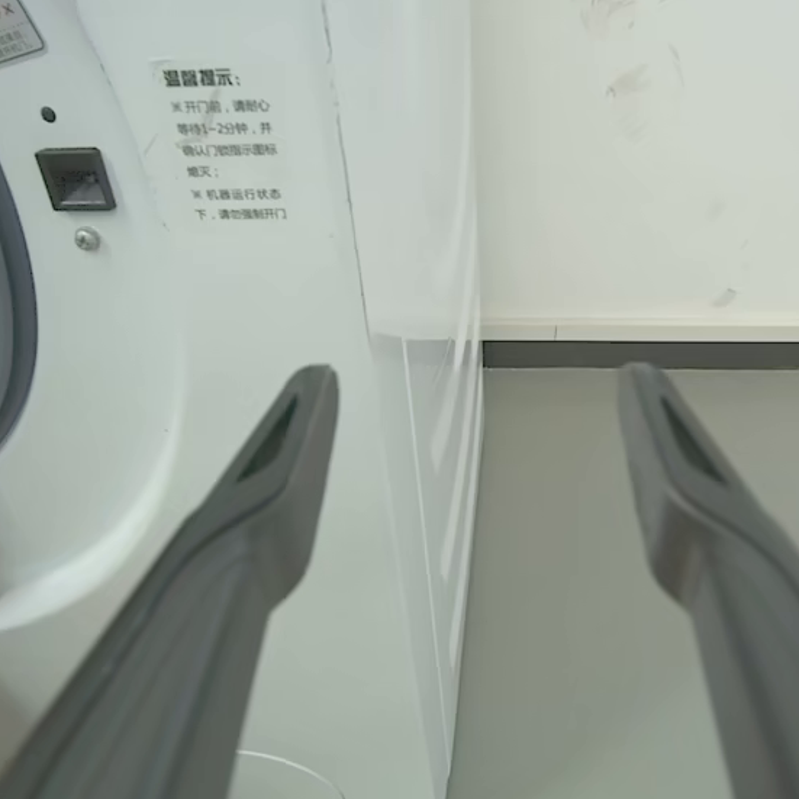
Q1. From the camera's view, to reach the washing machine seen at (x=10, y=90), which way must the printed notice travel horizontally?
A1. left

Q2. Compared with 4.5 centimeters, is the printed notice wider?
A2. no

